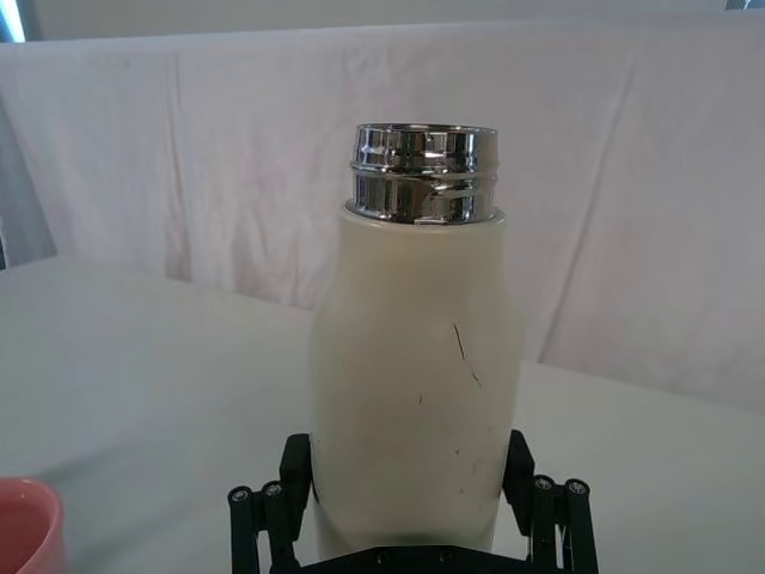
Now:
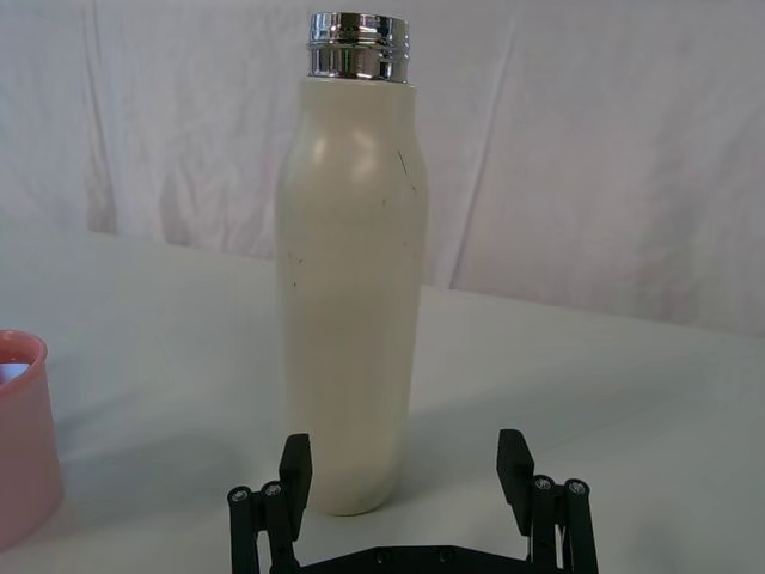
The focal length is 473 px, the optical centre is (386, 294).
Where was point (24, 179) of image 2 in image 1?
[110, 221]
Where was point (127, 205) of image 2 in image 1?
[200, 248]
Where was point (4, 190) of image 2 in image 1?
[92, 230]
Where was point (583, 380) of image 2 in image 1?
[732, 529]
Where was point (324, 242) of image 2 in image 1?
[404, 475]
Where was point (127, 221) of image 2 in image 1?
[200, 265]
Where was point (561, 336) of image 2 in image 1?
[689, 447]
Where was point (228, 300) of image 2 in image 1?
[293, 373]
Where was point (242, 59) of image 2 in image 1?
[317, 103]
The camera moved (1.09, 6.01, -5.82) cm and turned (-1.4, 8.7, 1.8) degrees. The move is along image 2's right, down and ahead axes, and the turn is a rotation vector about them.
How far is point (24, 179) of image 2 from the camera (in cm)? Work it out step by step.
Same point in image 1: (110, 221)
Lens distortion: small
With the camera's turn undone = (110, 221) rotated by (1.4, -8.7, -1.8) degrees = (-1, 211)
Disparity in y = 211 - 179 = 32 px
Pixels from centre = 211 - 294 = -83 px
Depth = (focal length * move down - pixels from centre * move ahead) / disparity = (473 * 6.01 - (-83) * (-5.82)) / 32 = (2842.73 - 483.06) / 32 = 2359.67 / 32 = 73.7 cm
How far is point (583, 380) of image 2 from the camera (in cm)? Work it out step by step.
Same point in image 1: (732, 529)
Lens distortion: small
With the camera's turn undone = (732, 529) rotated by (1.4, -8.7, -1.8) degrees = (635, 486)
Disparity in y = 486 - 380 = 106 px
Pixels from centre = 486 - 294 = 192 px
Depth = (focal length * move down - pixels from centre * move ahead) / disparity = (473 * 6.01 - 192 * (-5.82)) / 106 = (2842.73 - (-1117.44)) / 106 = 3960.17 / 106 = 37.4 cm
